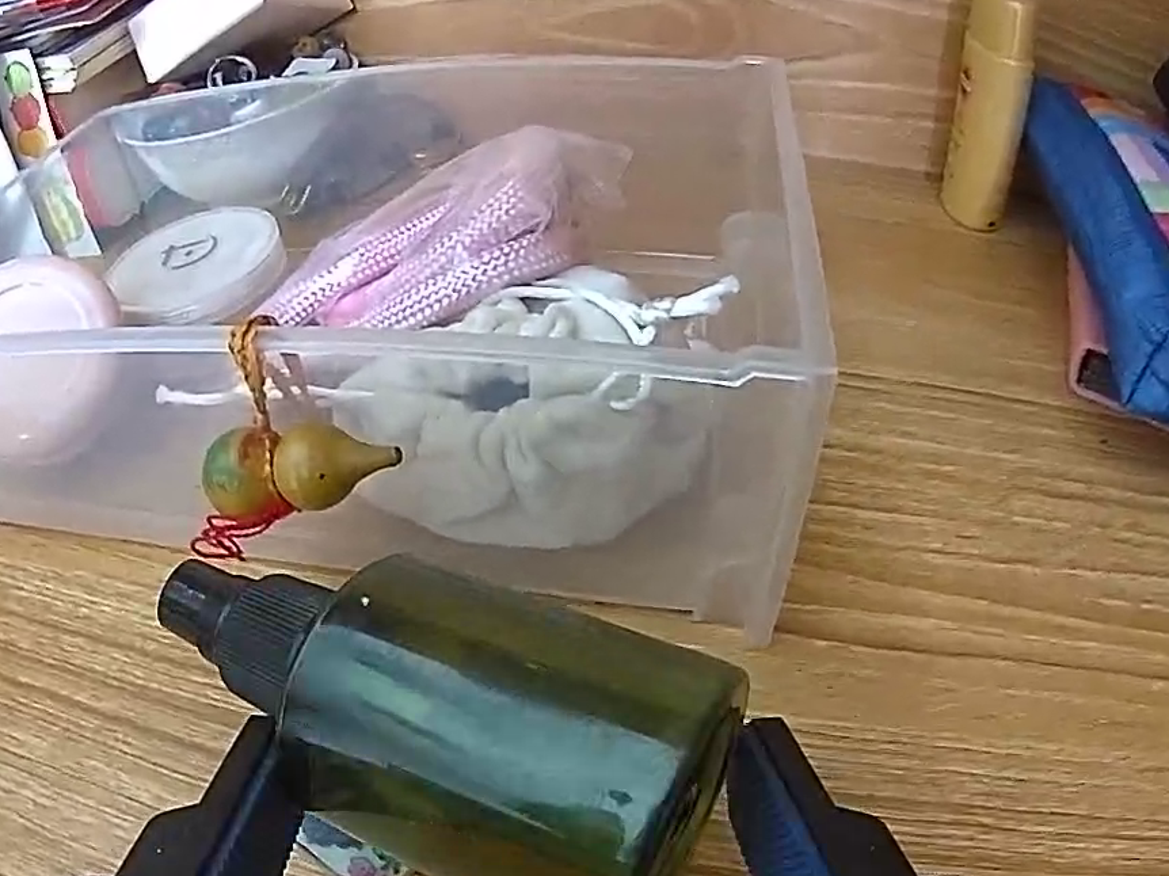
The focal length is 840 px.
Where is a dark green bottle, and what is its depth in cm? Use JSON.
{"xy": [526, 751], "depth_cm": 9.7}
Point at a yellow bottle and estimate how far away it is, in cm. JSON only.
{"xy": [1001, 23], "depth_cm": 22.6}
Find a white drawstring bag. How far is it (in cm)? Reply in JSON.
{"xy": [511, 452], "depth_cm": 15.7}
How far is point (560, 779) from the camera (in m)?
0.094
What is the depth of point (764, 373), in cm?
12.5
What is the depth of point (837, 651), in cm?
17.9
